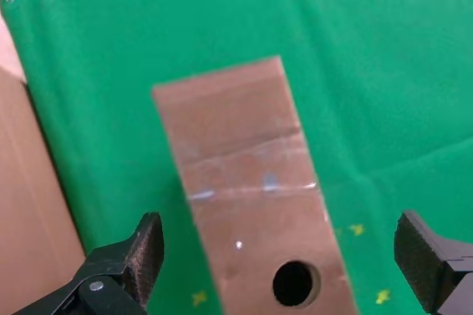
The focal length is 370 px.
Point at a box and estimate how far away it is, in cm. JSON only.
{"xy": [251, 166], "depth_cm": 14.1}
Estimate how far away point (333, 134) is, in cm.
39.1
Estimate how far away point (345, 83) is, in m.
0.39
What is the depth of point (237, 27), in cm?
36.6
